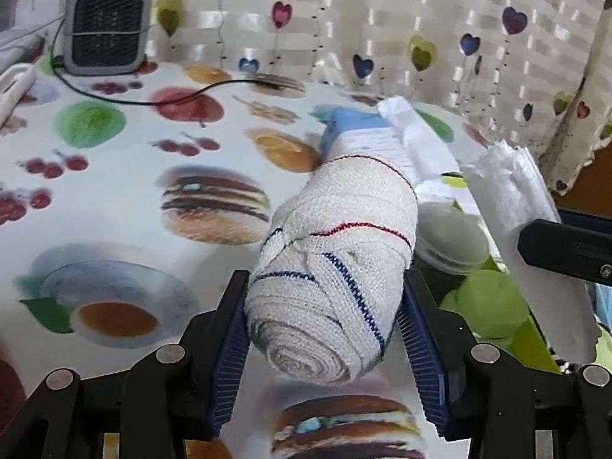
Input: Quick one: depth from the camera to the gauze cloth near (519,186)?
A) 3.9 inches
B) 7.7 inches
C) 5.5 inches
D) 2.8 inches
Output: C
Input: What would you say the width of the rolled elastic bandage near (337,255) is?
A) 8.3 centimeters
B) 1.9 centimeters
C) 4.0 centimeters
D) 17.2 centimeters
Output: C
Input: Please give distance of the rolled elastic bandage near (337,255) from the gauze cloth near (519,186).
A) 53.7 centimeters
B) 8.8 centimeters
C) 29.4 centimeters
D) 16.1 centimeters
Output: B
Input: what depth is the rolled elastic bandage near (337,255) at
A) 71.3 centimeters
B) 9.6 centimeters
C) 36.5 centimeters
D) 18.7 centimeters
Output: B
